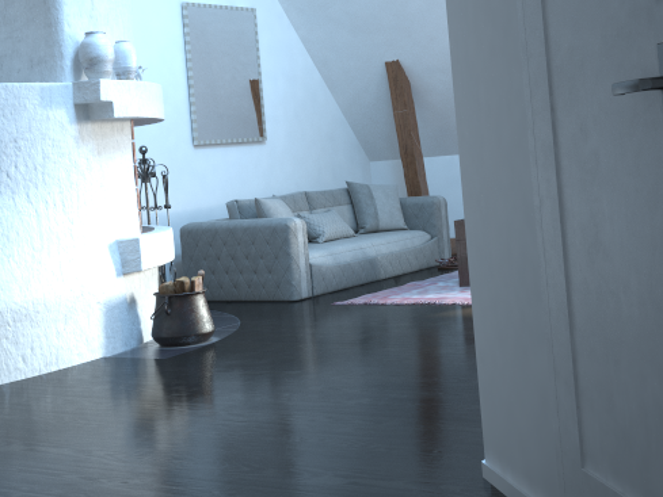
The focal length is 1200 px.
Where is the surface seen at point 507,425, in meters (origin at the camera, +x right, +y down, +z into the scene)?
(0.51, 0.51, 3.55)

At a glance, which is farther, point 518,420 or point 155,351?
point 155,351

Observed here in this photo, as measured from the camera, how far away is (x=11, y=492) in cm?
412

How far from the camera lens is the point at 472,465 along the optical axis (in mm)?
3979

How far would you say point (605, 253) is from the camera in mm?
2678

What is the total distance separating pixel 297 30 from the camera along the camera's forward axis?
1109 cm

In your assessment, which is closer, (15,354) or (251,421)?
(251,421)

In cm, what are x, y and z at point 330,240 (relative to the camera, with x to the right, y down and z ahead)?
(-1, -7, 988)

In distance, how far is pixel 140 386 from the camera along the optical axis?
19.4 feet

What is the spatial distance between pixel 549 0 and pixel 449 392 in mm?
2618

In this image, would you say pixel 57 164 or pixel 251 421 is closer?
pixel 251 421

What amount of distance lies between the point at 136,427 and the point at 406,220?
601cm

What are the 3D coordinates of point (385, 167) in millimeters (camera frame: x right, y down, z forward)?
(543, -816, 12015)

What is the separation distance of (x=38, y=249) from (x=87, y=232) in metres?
0.39

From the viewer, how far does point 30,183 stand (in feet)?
21.9

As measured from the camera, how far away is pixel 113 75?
729cm

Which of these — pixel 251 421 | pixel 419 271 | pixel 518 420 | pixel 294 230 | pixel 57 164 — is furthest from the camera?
pixel 419 271

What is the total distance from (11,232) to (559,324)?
4219 millimetres

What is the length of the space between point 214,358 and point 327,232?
3.39 m

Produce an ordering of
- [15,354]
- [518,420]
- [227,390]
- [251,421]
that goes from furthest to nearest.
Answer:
[15,354] → [227,390] → [251,421] → [518,420]

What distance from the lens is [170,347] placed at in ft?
23.5

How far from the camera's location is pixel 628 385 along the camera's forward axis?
2637 millimetres

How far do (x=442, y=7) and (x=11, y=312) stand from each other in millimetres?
5249
